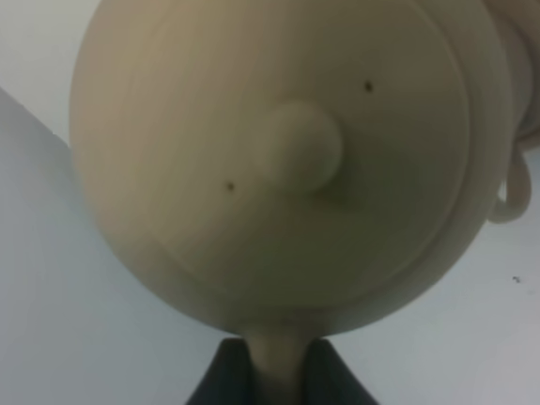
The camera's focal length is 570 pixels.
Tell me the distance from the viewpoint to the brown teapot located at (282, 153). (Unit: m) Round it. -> 0.09
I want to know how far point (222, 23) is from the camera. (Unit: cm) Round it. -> 9
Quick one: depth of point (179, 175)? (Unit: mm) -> 91
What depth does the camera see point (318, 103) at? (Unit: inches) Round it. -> 3
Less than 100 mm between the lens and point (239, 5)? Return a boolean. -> true
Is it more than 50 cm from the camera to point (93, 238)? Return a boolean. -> false
